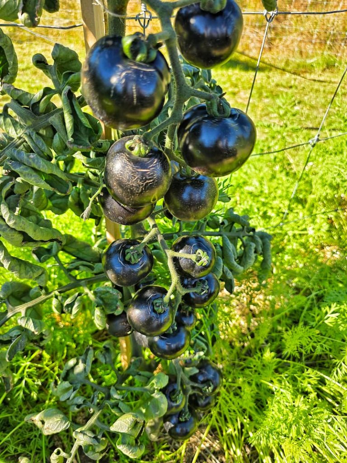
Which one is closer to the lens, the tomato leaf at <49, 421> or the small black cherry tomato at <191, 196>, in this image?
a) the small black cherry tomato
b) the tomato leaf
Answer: a
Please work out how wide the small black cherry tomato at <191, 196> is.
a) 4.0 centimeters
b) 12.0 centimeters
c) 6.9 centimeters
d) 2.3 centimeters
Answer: a
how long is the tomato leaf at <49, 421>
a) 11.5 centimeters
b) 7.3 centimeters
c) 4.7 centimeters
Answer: c
